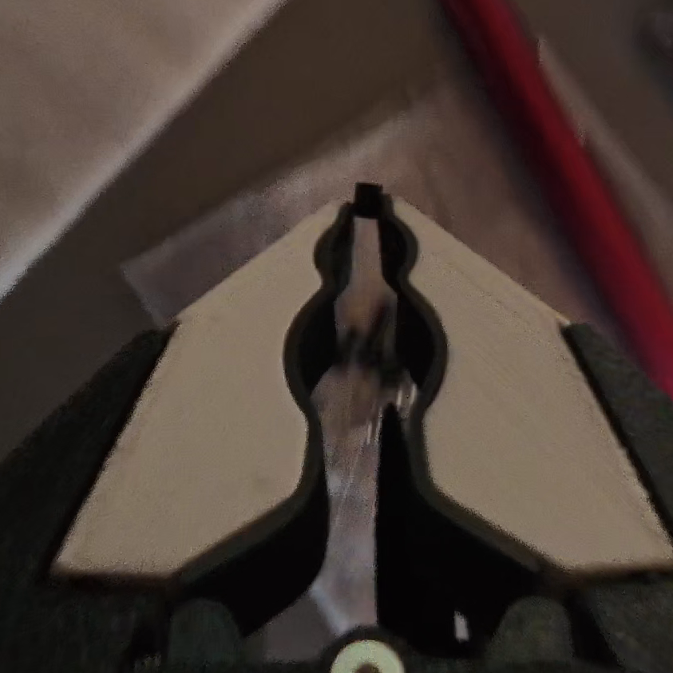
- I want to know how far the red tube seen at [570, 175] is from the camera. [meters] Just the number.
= 0.201
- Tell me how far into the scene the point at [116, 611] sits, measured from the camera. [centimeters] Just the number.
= 6.5
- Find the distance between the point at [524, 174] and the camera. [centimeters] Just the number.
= 21.6
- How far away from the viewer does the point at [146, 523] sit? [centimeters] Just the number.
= 7.2
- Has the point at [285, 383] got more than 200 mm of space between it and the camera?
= No.
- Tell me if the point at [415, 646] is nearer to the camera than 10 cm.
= No.
